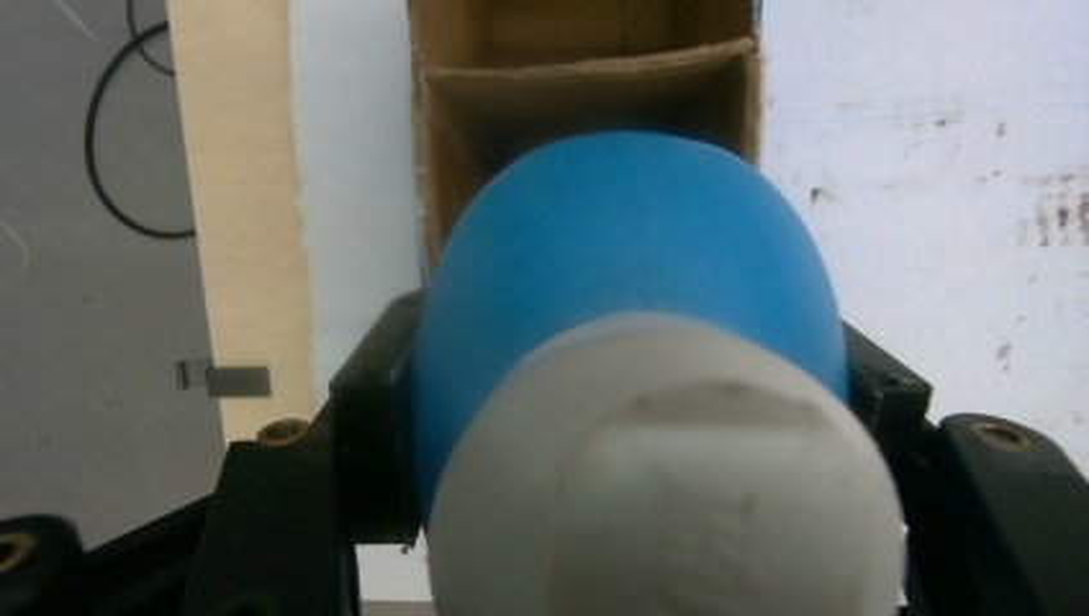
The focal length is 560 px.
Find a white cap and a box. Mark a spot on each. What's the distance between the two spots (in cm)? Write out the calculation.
White cap: pixel (666, 483), depth ≈ 5.0 cm
Box: pixel (538, 70), depth ≈ 15.8 cm
Gap in the image plane ≈ 8.4 cm
Depth gap = 15.8 - 5.0 = 10.8 cm
Total distance = sqrt(gap in the image plane^2 + depth gap^2) = sqrt(8.4^2 + 10.8^2) = 13.7 cm
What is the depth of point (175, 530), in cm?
6.7
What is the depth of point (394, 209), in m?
0.34
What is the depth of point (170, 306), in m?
1.06
